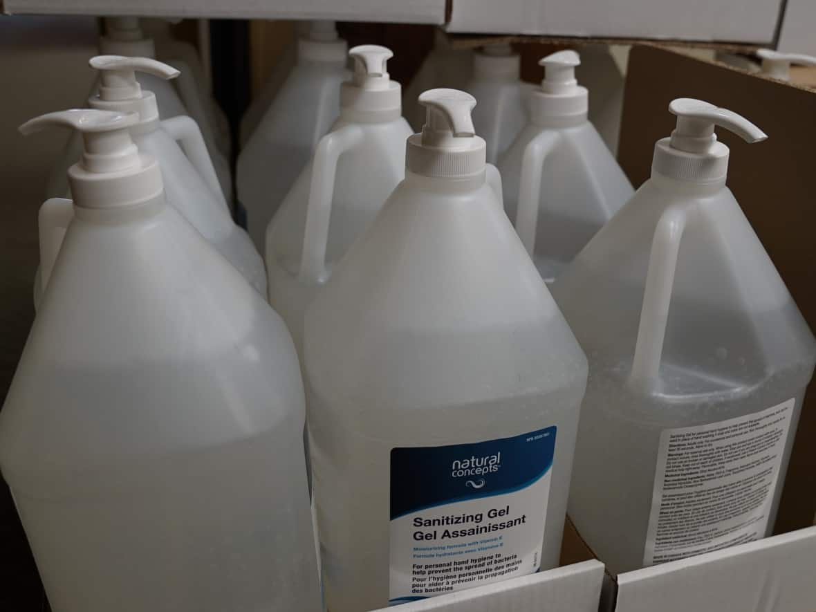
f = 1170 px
Estimate how far the white bottle cap at (104,159) lies from the bottle neck at (122,211) in the physical scene.
=> 2.7 cm
Depth-wise, which is further back, the bottle handle at (657,299) or the bottle neck at (122,211)?
=> The bottle handle
Which is closest to the camera between the white bottle cap at (104,159) and point (589,271)?
=> The white bottle cap at (104,159)
Point (712,231) closer than 30 cm to the lens? True or false?
=> False
